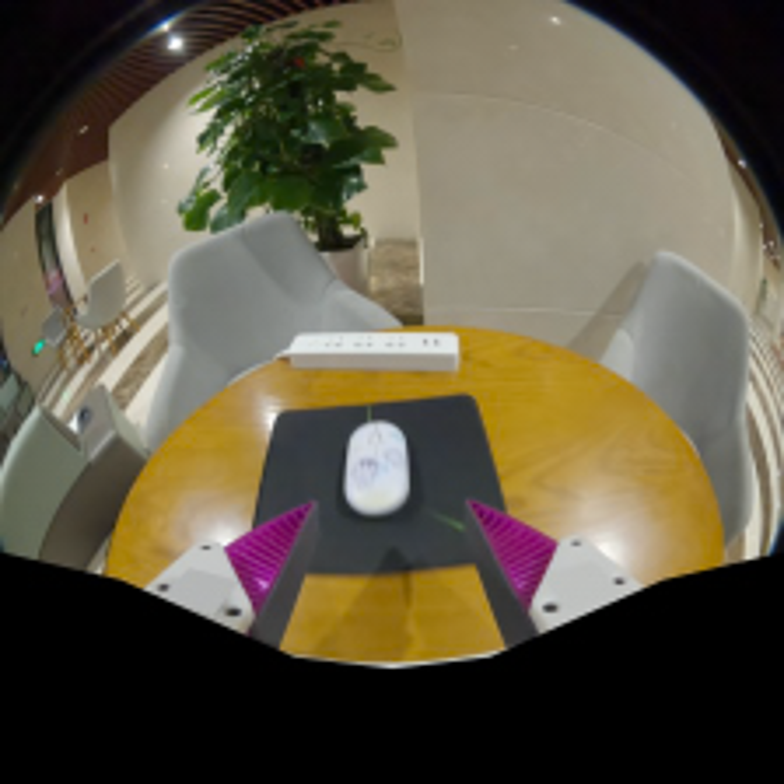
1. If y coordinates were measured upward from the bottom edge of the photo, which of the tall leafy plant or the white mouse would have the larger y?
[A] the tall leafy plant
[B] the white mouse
A
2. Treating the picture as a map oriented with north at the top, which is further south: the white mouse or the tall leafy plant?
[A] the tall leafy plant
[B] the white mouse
B
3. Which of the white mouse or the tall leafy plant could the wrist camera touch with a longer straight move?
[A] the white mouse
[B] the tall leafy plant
B
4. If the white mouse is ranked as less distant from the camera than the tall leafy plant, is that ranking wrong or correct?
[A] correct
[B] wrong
A
